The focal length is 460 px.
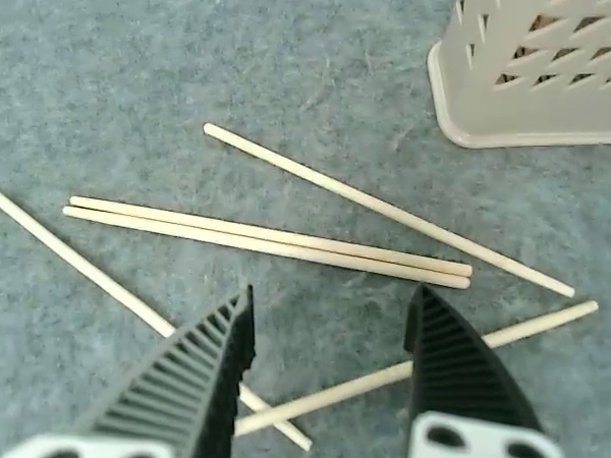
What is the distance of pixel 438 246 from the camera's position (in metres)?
0.22

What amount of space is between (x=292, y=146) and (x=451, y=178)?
3.18 inches

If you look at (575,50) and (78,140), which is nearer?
(575,50)

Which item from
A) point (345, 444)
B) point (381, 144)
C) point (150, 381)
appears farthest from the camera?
point (381, 144)

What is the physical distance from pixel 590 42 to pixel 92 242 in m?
0.23

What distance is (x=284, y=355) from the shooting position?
0.20 metres

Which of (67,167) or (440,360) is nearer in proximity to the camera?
(440,360)

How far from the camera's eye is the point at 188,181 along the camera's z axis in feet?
0.75

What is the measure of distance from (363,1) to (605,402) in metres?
0.23

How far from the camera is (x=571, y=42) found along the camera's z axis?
0.18m

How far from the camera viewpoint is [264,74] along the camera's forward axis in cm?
24.9

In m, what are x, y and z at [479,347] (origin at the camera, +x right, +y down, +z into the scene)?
(0.038, 0.026, 0.101)

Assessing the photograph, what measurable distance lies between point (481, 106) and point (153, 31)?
183 millimetres

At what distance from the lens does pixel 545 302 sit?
0.21 meters

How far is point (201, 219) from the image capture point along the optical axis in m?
0.22

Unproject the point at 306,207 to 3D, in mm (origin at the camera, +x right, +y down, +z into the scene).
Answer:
(0, -11, 223)

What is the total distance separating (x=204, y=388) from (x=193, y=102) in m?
0.19

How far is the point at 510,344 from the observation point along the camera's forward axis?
7.93 inches

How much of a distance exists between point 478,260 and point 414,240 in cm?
3.0

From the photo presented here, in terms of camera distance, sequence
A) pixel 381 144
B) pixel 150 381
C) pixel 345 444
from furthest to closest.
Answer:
pixel 381 144, pixel 345 444, pixel 150 381

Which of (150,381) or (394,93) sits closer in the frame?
(150,381)

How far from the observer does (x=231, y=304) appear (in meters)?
0.12

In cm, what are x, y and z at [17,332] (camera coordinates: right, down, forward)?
(-12.8, 4.6, 20.4)
